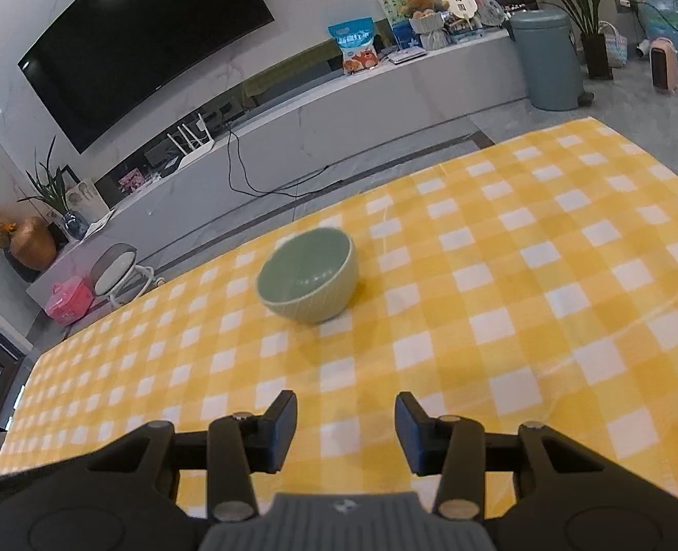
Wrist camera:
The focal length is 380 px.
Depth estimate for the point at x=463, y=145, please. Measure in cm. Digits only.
132
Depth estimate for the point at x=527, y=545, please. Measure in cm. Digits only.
4
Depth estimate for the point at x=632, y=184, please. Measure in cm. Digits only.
30
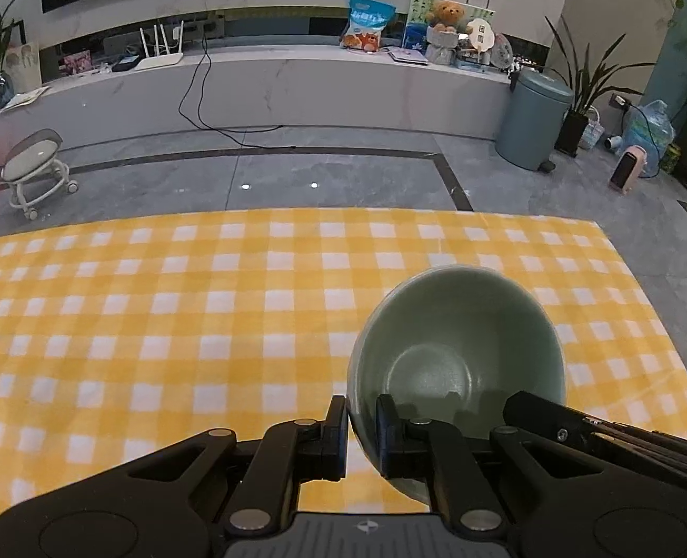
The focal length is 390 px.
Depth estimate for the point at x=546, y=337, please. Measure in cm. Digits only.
15
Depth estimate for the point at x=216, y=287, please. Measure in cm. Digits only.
42
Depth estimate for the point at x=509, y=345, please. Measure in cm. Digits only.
16
